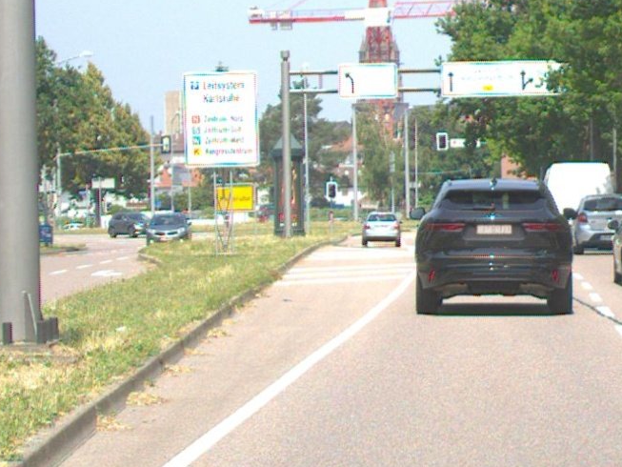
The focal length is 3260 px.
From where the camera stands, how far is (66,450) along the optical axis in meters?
17.3

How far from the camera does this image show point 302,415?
71.0 feet

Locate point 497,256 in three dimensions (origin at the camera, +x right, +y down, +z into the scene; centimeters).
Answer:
(220, 28, 3847)

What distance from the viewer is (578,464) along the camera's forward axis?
714 inches

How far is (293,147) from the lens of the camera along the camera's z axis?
70.3 m

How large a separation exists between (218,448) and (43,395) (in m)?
1.85

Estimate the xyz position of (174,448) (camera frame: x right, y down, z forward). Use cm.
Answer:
(-79, 124, 1896)

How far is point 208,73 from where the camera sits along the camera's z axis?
7032 centimetres

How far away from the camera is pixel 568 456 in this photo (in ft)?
60.8

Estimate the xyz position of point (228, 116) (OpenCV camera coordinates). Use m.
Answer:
(-1.80, -2.52, 70.72)

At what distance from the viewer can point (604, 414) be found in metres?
21.9

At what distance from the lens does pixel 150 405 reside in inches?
868

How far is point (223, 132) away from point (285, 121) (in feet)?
4.45

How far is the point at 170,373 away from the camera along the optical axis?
24271 mm

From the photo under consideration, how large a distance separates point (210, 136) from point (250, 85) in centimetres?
149
